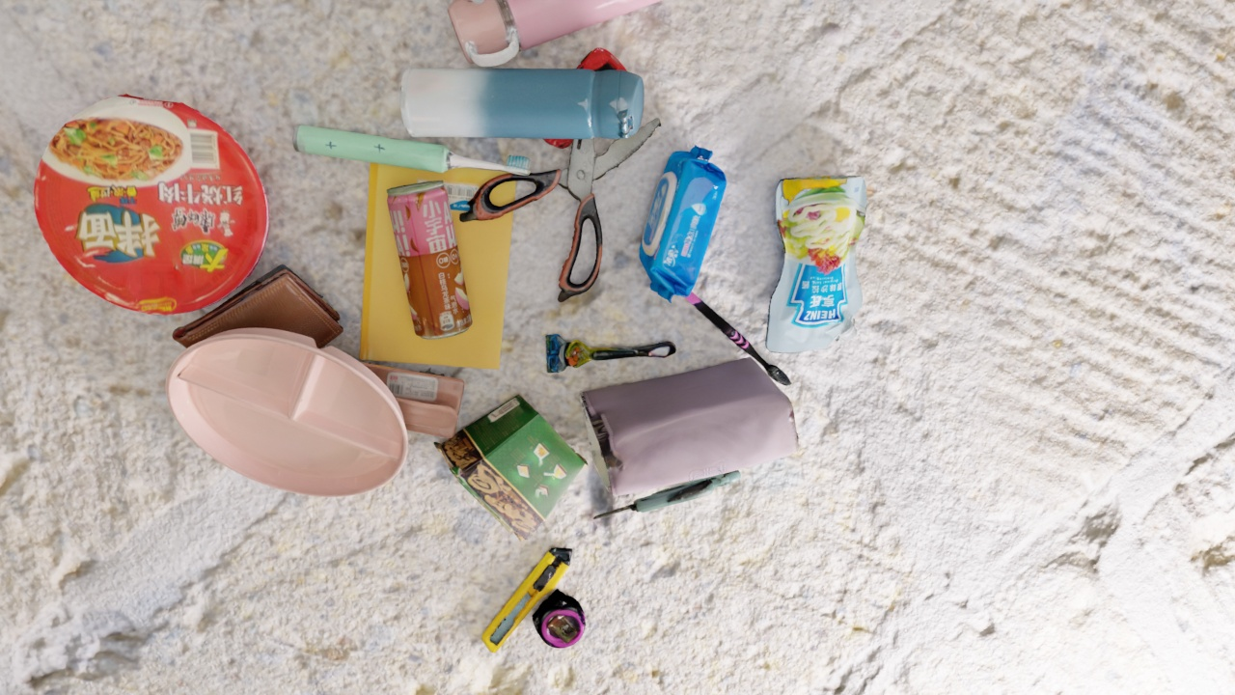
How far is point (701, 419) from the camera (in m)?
0.871
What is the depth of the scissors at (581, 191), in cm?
88.2
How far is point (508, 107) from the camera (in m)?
0.784
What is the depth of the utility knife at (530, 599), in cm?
100.8
